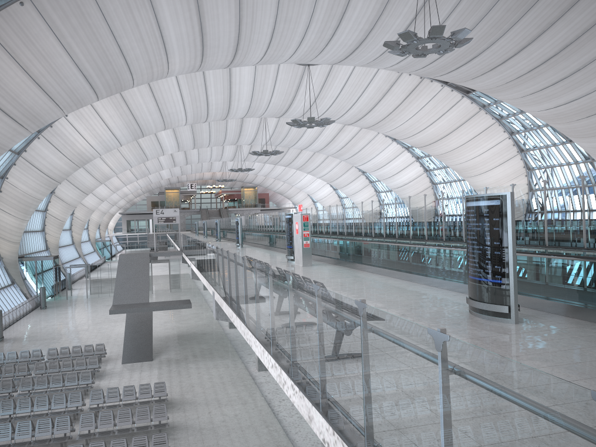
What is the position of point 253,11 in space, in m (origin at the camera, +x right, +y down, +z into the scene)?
(-2.23, -10.75, 26.40)

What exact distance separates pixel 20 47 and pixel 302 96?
27087mm

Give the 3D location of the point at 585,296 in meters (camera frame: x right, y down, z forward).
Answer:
(4.17, 1.06, 7.56)

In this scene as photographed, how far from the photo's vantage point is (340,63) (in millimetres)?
35372

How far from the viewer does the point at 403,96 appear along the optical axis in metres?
47.2

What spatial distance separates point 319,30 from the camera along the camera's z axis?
95.7 feet

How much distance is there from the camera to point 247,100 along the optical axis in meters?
46.0

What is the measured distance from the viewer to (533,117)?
150 feet

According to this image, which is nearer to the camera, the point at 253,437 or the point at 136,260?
the point at 253,437

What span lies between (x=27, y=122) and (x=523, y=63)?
96.2ft

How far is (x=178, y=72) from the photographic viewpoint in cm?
3140

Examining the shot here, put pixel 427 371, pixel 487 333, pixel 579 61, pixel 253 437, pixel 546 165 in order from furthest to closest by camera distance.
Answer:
pixel 546 165
pixel 579 61
pixel 253 437
pixel 487 333
pixel 427 371

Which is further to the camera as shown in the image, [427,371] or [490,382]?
[427,371]

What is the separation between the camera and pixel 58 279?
158 ft

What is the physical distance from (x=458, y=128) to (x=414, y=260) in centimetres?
4103

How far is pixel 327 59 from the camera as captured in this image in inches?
1341

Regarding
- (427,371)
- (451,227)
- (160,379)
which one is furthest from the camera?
(160,379)

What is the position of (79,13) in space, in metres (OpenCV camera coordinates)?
(-9.62, -9.26, 22.93)

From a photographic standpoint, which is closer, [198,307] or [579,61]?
[579,61]

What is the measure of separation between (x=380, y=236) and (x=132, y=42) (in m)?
16.3

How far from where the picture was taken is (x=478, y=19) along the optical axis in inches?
1157

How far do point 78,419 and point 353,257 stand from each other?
11.0m

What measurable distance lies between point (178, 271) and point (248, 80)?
65.0ft
